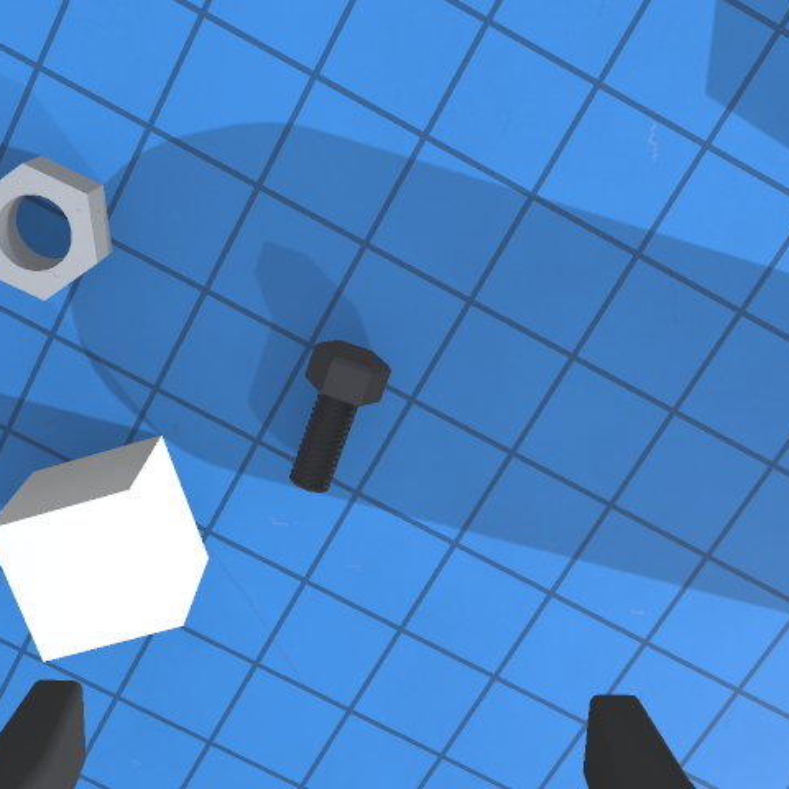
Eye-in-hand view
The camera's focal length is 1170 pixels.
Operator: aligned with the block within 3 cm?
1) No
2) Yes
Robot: 1
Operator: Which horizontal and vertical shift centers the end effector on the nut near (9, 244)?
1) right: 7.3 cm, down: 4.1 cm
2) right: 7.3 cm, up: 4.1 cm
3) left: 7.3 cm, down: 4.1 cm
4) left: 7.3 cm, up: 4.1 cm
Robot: 4
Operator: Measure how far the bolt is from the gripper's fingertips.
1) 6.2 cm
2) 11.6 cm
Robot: 2
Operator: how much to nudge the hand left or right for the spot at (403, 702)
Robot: Right: 1.5 cm.
